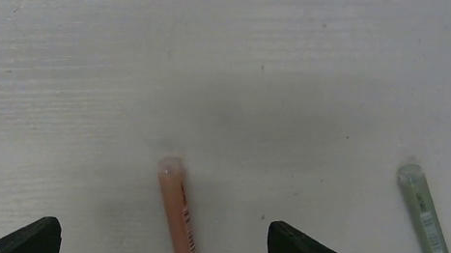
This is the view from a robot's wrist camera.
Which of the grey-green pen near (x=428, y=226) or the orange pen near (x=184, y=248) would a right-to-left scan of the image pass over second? the orange pen
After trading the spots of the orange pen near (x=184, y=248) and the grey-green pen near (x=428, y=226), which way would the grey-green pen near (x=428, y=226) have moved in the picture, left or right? left
